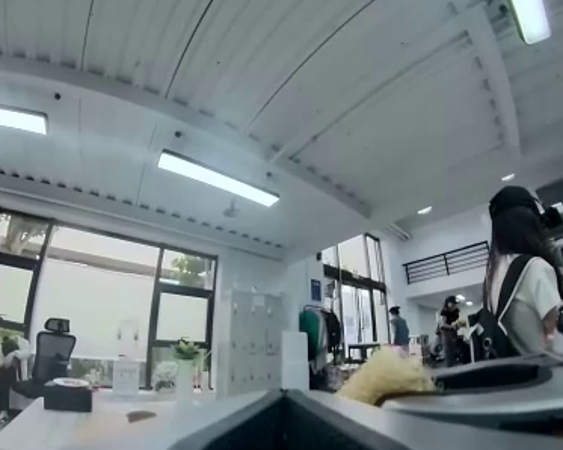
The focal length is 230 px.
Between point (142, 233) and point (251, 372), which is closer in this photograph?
point (251, 372)

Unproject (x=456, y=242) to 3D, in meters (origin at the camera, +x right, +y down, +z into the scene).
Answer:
(5.573, 0.309, 6.242)

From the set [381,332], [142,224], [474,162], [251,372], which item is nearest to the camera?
[474,162]

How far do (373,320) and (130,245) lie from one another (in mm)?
6307

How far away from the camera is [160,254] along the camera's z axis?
330.6 centimetres

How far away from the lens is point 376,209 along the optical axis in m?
3.002

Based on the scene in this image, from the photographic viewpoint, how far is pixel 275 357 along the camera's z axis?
292.5 centimetres

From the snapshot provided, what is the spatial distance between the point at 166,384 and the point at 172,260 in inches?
73.38

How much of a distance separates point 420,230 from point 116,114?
8.432m

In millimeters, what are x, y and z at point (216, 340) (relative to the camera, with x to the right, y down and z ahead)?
(-990, 1691, 3018)

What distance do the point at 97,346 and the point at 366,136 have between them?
4028 millimetres

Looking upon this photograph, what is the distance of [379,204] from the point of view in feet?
9.846

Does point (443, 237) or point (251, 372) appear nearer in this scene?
point (251, 372)

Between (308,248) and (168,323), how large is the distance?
2.598 metres

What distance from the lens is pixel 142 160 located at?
2282 millimetres

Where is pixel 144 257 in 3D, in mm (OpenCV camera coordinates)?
(-2086, 419, 3143)

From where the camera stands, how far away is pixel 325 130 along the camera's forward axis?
6.779 ft

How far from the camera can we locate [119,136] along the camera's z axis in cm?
195.4

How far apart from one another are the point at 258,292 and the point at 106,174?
8.362 ft

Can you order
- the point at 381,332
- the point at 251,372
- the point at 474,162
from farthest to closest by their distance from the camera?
the point at 381,332 → the point at 251,372 → the point at 474,162

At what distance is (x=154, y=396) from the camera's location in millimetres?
2118

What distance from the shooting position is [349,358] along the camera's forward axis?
3.925 meters
